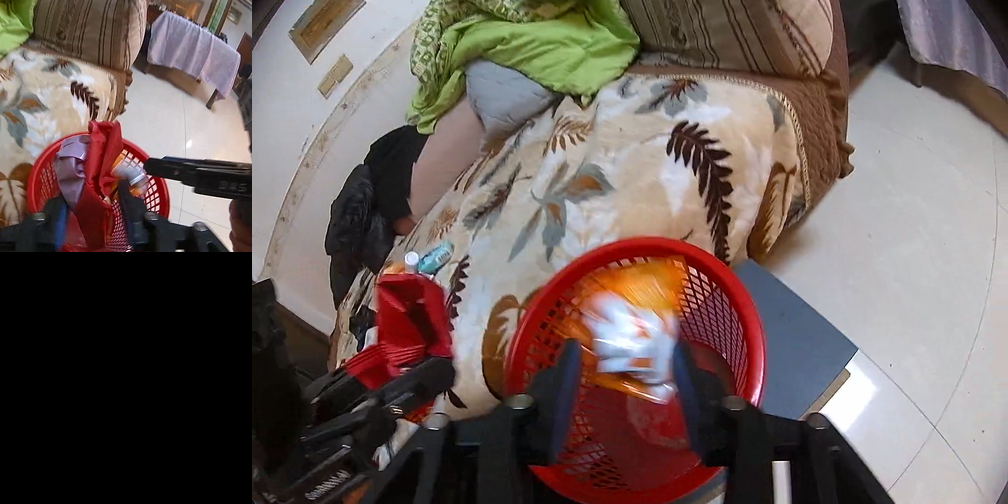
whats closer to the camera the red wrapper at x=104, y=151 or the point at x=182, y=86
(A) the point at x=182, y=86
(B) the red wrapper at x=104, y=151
B
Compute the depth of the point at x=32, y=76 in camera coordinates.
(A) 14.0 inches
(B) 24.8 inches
A
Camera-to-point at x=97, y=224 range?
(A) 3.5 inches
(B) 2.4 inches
A
